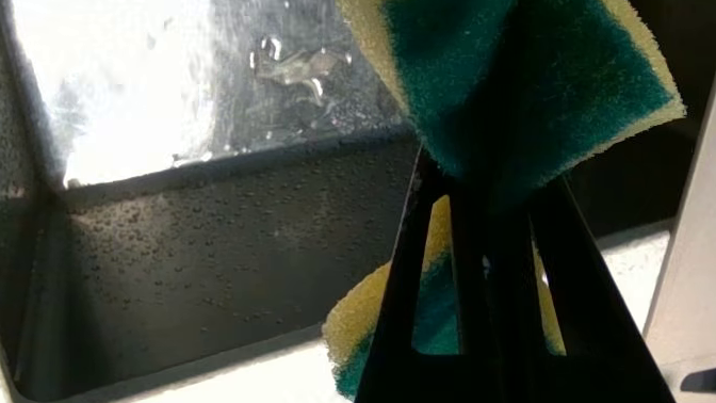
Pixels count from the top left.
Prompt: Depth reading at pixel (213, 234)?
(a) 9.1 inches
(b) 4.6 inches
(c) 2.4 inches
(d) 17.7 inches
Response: (d) 17.7 inches

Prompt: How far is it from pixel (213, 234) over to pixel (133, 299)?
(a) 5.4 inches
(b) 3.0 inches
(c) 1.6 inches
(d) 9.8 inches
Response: (b) 3.0 inches

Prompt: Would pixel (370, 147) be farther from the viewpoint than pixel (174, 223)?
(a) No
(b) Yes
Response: (b) Yes

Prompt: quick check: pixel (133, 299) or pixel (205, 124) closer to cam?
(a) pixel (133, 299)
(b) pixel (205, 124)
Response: (a) pixel (133, 299)

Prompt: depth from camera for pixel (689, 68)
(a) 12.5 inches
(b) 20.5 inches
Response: (b) 20.5 inches

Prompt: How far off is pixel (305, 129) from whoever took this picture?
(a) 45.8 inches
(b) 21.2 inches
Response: (b) 21.2 inches

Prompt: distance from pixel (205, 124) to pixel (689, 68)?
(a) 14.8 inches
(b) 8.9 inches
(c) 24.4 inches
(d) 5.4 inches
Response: (a) 14.8 inches

